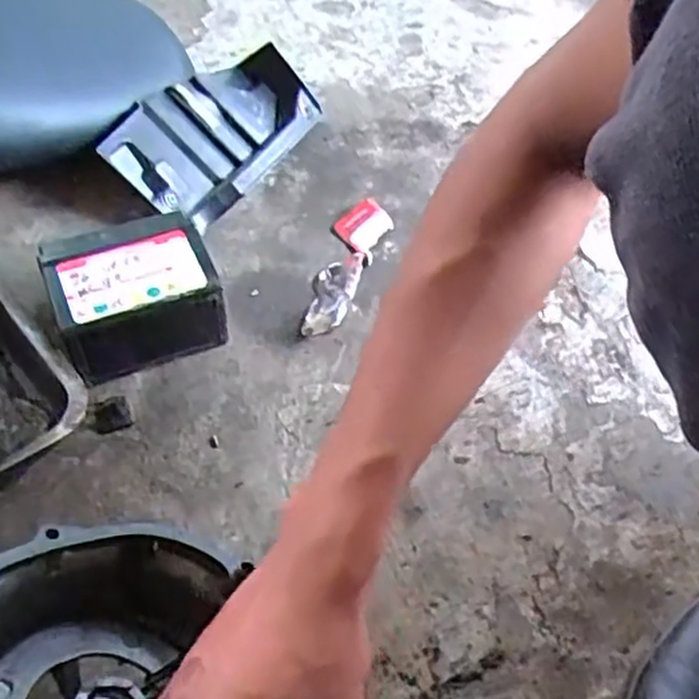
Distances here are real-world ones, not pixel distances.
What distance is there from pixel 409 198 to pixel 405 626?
373 mm

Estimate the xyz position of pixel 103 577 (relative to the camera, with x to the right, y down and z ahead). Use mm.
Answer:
(-127, 118, 387)

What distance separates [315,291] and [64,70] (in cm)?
52.6

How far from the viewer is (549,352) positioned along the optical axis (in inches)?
22.48

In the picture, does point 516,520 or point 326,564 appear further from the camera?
point 516,520

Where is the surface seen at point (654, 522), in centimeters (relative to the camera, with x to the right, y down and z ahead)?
(20.1, 11.4, 49.3)

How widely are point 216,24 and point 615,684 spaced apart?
0.735m

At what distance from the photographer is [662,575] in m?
0.472

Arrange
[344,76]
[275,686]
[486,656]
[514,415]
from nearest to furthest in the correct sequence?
1. [275,686]
2. [486,656]
3. [514,415]
4. [344,76]

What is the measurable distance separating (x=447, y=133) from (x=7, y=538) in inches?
20.46

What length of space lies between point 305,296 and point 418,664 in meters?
0.288

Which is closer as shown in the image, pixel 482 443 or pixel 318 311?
pixel 482 443

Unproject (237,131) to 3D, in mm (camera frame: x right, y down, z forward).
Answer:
(-103, -200, 686)

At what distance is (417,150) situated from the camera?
70.5 centimetres

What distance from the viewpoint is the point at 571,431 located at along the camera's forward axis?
1.739 feet

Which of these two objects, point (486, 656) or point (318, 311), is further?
point (318, 311)

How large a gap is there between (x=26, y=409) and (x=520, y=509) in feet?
1.113

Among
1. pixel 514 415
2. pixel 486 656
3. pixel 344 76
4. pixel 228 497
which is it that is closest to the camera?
pixel 486 656

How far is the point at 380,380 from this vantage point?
34.1 centimetres

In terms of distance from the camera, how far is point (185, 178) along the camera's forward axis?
634 mm

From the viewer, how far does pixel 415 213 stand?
0.663 metres

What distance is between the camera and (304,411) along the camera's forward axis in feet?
1.744

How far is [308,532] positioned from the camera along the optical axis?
0.327m
